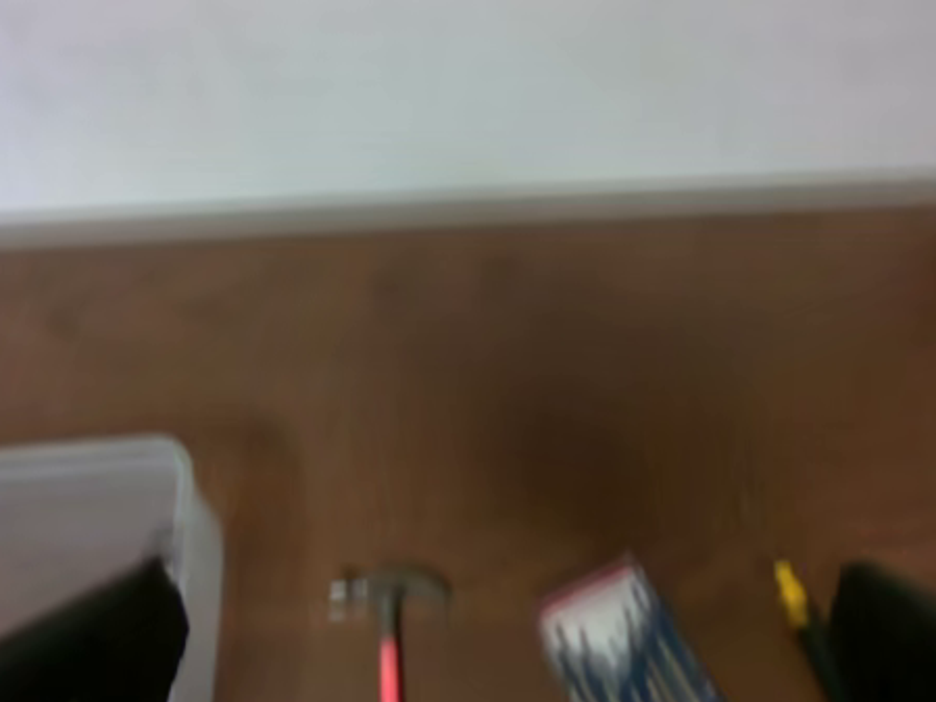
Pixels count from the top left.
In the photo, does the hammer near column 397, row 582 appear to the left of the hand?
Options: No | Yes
Yes
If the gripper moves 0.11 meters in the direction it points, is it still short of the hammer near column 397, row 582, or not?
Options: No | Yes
Yes
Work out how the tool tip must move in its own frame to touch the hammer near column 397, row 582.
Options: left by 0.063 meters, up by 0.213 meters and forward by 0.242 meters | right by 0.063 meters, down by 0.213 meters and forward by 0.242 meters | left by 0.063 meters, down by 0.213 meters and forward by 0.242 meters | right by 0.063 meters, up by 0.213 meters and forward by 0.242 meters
left by 0.063 meters, down by 0.213 meters and forward by 0.242 meters
